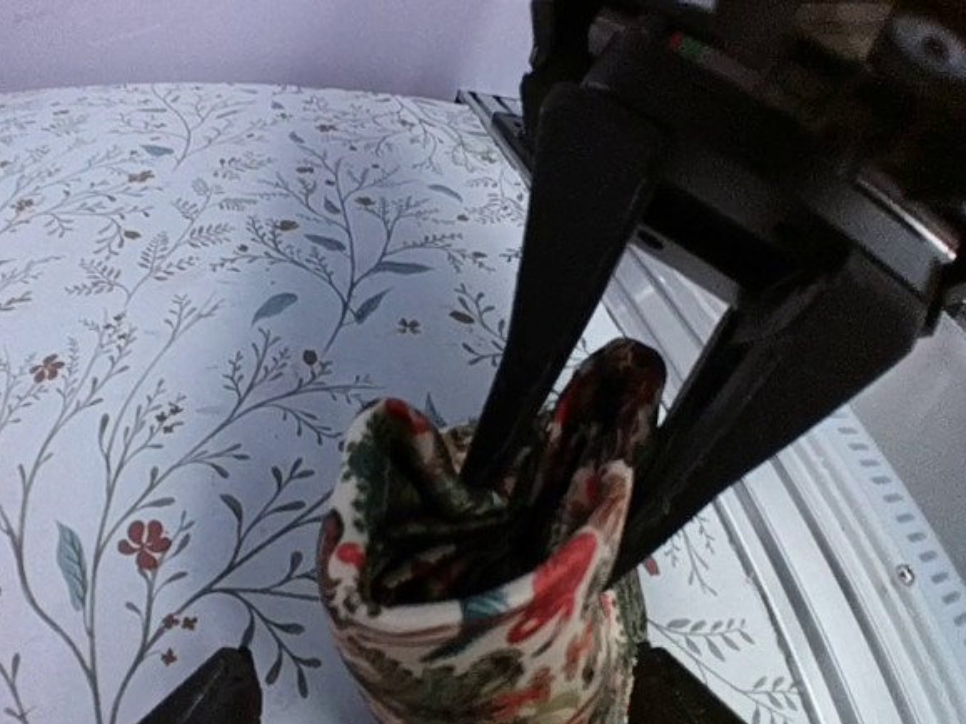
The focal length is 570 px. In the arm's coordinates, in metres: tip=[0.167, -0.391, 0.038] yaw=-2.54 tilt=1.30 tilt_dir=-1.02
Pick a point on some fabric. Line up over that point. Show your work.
Fabric: at (484, 638)
Going straight down, the gripper lands at: (442, 680)
Error right in the image ≈ -0.003 m
Error up in the image ≈ -0.009 m (as if seen from straight overhead; perspective puts the point's pixel above the landing spot)
Image right, in the arm's axes = (cos(yaw), sin(yaw)) = (cos(-2.54), sin(-2.54)) = (-0.824, -0.566)
Image up, in the arm's axes = (-sin(yaw), cos(yaw)) = (0.566, -0.824)
Move = error right × image right + error up × image up = -0.003 × (-0.824, -0.566) + (-0.009) × (0.566, -0.824) = (-0.003, 0.009) m
Target = tip + move = (0.167, -0.391) + (-0.003, 0.009) = (0.164, -0.382) m
Length of the move = √((-0.003)² + 0.009²) = 0.009 m
Lined up before moving (within 0.02 m)? 0.009 < 0.02, so yes
